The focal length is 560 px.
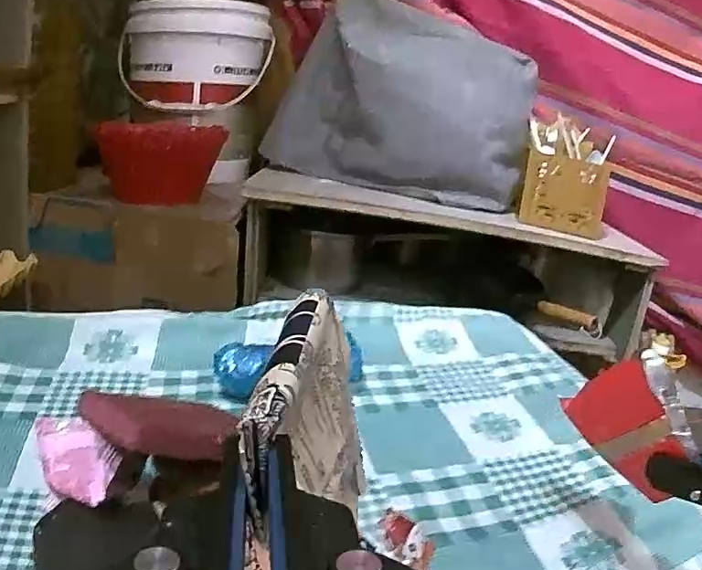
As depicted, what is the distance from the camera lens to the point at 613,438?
0.896 feet

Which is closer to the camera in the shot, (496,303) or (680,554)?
(680,554)

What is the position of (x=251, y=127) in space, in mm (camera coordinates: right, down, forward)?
(-197, -327, 1121)

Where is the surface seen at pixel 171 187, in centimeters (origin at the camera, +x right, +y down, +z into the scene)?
(-28.8, -16.2, 87.8)

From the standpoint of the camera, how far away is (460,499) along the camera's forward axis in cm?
35.2

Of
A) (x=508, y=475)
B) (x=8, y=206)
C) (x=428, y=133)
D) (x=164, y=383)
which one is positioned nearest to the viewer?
(x=508, y=475)

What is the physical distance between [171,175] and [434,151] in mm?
456

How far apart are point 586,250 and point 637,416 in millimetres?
708

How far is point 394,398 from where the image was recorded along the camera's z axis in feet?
1.538

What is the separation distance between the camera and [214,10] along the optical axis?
0.955 meters

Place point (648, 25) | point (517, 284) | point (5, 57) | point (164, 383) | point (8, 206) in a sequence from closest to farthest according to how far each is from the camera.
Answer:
point (164, 383)
point (5, 57)
point (8, 206)
point (517, 284)
point (648, 25)

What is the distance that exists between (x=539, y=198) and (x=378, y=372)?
58.2 cm

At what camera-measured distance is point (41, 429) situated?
235mm

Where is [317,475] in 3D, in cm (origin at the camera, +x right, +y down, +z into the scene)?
(-0.7, 4.6, 13.1)

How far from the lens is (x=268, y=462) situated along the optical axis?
0.109 m

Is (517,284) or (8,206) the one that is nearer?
(8,206)

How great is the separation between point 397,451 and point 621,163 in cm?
111.0

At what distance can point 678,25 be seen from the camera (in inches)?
45.13

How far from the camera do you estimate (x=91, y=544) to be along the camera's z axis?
0.194 metres

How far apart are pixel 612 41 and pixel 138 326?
4.012 ft

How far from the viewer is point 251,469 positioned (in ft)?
0.363

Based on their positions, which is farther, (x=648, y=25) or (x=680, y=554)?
(x=648, y=25)

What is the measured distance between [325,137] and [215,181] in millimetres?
231
